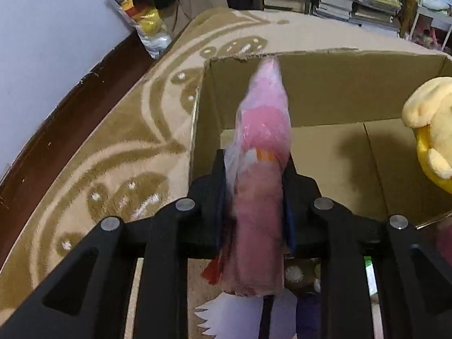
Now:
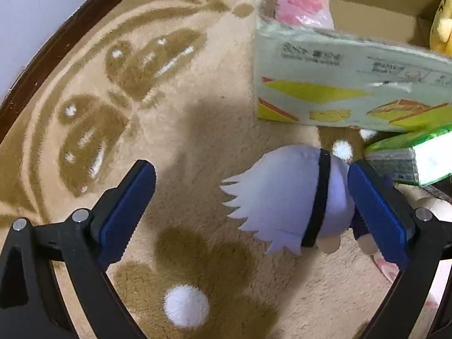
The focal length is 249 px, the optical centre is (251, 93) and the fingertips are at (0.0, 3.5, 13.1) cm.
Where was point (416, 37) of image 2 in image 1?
[364, 146]
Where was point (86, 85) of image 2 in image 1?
[76, 224]
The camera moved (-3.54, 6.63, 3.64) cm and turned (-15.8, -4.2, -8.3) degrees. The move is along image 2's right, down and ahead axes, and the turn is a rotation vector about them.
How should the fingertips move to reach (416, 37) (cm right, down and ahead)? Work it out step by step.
Match in image 1: (364, 146)
Lens distortion: too large to triangulate
Estimated depth: about 21.7 cm
Right of the camera: about 17.5 cm
Down from the camera: about -6.0 cm
Offset = (right, down, depth) - fingertips = (17.5, -6.0, 21.7) - (0.0, 3.5, 13.1) = (17.5, -9.5, 8.6) cm
Between the fingers? no
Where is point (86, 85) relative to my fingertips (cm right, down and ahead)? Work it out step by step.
Match in image 1: (76, 224)
Lens distortion: too large to triangulate
Estimated depth: about 21.0 cm
Right of the camera: about -16.5 cm
Down from the camera: about -0.8 cm
Offset = (right, down, depth) - fingertips = (-16.5, -0.8, 21.0) - (0.0, 3.5, 13.1) = (-16.5, -4.3, 7.9) cm
Between the fingers? no
